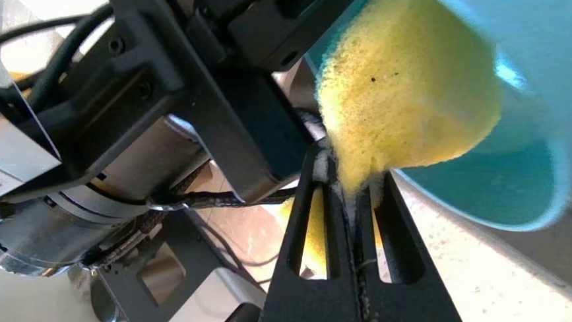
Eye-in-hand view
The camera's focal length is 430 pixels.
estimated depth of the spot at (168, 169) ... 178 mm
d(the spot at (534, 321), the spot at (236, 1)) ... 298 mm
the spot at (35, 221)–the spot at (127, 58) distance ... 98 mm
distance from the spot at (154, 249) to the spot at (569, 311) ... 460 mm
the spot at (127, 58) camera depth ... 137 mm
